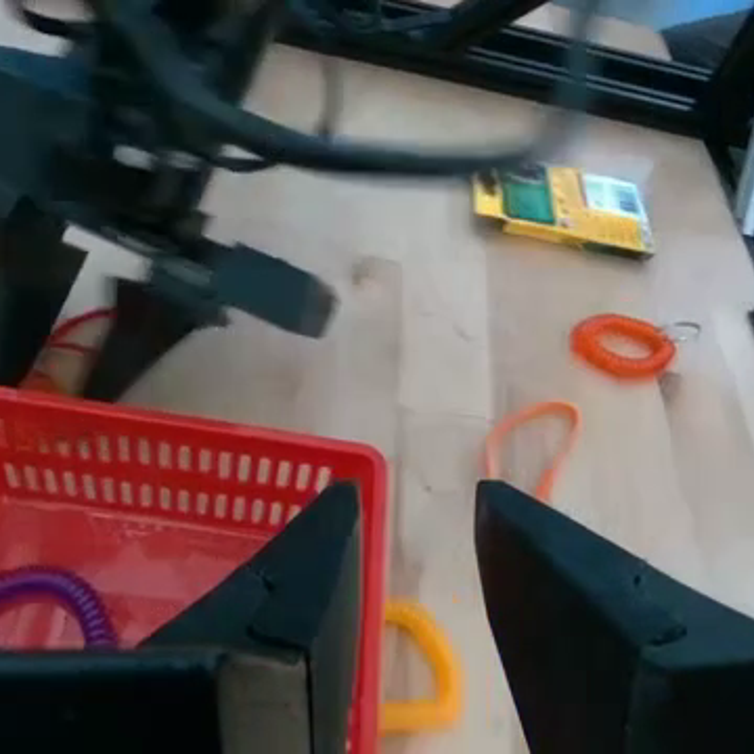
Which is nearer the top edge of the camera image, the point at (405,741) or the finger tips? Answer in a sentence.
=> The finger tips are closer to the top edge than the point at (405,741).
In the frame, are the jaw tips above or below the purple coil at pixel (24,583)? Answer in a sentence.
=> In the frame, the jaw tips are above the purple coil at pixel (24,583).
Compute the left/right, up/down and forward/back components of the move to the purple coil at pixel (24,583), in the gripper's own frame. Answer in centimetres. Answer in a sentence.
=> In the end effector's own frame, reaching the purple coil at pixel (24,583) takes a move of 12.4 cm to the left, 8.7 cm down and 9.6 cm forward.
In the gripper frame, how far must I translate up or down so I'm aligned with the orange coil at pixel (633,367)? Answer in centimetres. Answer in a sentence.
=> For the arm to point straight at the orange coil at pixel (633,367), its up/down shift in the end effector's frame is 5.6 cm down.
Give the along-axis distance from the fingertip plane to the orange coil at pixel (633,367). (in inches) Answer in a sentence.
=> Ignoring sideways offset, the orange coil at pixel (633,367) is ahead of the fingertips along the gripper's pointing direction by 9.3 in.
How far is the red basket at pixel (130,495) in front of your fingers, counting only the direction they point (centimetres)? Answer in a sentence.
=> Projected onto the approach axis, the distance from the fingertips to the red basket at pixel (130,495) comes to 12.4 cm.
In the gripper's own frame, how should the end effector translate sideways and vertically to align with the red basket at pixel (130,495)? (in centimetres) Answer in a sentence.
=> In the end effector's frame, pointing the fingers straight at the red basket at pixel (130,495) calls for a shift of 9.4 cm to the left and 6.9 cm down.
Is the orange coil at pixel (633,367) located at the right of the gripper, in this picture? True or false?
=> True.
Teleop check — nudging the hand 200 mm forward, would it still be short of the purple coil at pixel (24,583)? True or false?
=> False.
